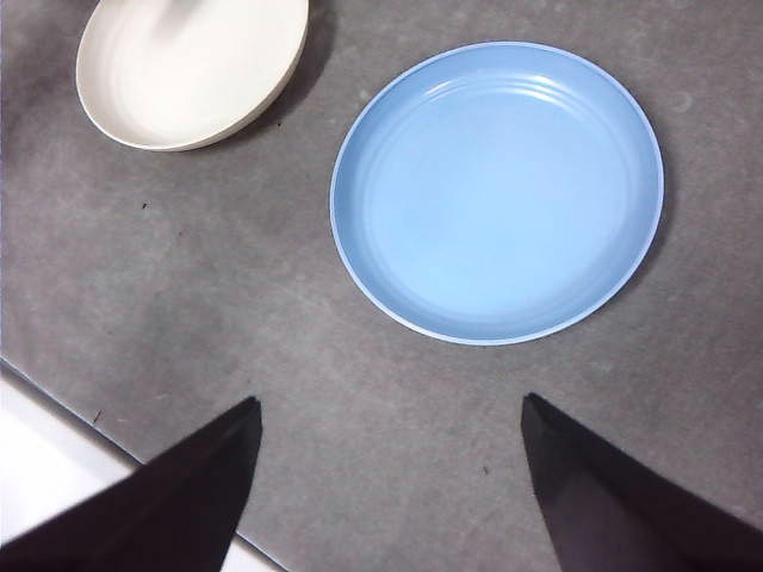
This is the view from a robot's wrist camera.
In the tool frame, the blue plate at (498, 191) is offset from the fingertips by 70 mm right, 2 mm up and 243 mm forward.
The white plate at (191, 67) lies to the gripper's left.
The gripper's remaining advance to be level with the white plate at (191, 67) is 364 mm.
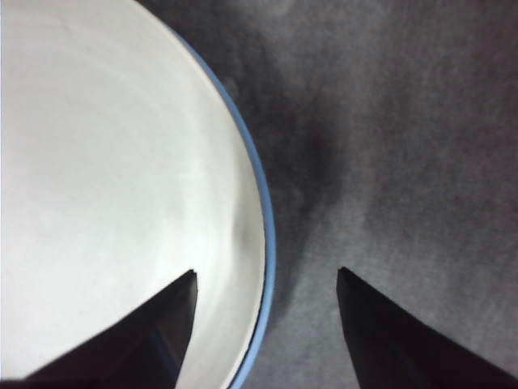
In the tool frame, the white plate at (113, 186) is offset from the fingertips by 68 mm left, 16 mm up and 48 mm forward.
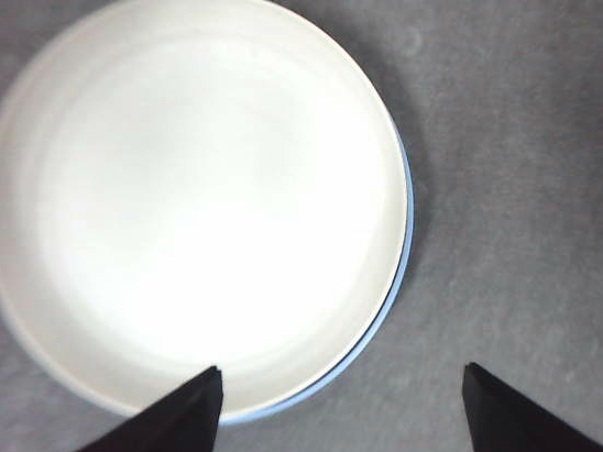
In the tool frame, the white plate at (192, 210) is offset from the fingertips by 81 mm left, 2 mm up and 154 mm forward.
